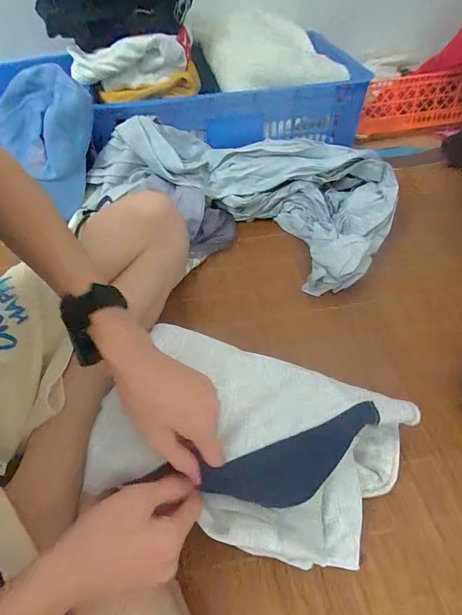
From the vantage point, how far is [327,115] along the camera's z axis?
0.749 m

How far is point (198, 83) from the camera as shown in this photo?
2.694 feet

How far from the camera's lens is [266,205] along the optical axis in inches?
25.87

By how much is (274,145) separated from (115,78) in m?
0.389

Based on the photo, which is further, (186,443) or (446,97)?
(446,97)

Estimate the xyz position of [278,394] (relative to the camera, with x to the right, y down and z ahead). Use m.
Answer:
(0.055, 0.100, 0.386)

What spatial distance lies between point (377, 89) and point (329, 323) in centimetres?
65.4

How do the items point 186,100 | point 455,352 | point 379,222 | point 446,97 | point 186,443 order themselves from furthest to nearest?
1. point 446,97
2. point 186,100
3. point 379,222
4. point 455,352
5. point 186,443

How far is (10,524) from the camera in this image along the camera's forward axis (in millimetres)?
342

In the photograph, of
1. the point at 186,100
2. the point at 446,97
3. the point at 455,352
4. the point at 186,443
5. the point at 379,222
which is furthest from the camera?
the point at 446,97

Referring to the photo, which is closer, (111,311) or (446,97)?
(111,311)

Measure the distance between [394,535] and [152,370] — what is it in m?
0.333

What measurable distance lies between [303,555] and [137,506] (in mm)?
177

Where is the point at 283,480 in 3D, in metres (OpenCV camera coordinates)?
(0.052, 0.172, 0.334)

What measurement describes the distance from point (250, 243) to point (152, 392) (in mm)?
426

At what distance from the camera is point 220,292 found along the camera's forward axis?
0.588 m

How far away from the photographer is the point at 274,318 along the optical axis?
565 mm

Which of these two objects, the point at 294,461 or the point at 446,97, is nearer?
the point at 294,461

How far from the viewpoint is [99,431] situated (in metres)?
0.352

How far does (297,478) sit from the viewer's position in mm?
335

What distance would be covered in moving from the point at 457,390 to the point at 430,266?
9.87 inches

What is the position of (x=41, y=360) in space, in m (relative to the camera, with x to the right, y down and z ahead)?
(-0.232, 0.065, 0.412)

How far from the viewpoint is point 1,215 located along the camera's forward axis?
0.996 ft
